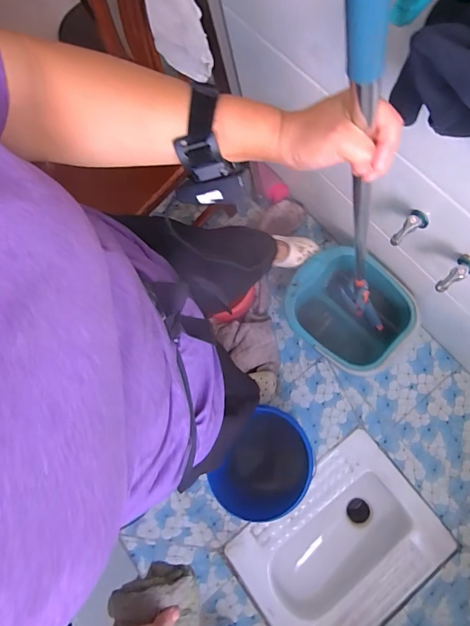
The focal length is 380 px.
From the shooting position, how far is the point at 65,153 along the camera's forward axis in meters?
0.338

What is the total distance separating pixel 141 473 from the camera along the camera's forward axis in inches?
13.16

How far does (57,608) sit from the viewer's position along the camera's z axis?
203 millimetres

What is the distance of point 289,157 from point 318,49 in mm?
574

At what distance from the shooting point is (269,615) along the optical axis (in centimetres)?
110.3

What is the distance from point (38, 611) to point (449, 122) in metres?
0.543

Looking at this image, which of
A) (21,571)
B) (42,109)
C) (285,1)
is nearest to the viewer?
(21,571)

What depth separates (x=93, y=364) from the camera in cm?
22.6

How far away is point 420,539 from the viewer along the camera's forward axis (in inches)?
42.22

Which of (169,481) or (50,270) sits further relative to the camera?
(169,481)

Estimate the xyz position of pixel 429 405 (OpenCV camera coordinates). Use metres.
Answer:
(0.605, 0.284, 1.135)

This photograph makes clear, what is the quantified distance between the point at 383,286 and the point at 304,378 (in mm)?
385

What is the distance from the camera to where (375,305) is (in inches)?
44.66

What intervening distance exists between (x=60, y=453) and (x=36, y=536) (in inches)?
1.39

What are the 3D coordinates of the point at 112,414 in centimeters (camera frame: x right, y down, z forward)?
(-6.8, 5.7, 23.5)

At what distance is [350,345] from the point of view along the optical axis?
3.864 feet

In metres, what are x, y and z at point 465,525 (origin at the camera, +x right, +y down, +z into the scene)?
(0.659, 0.601, 1.048)

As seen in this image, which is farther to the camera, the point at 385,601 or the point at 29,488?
the point at 385,601

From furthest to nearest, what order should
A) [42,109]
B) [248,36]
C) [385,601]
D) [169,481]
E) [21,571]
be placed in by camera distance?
[385,601]
[248,36]
[169,481]
[42,109]
[21,571]

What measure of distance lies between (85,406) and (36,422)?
2.6 centimetres

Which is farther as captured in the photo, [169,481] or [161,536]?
[161,536]

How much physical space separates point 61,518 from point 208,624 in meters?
1.193

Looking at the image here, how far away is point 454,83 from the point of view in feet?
0.973
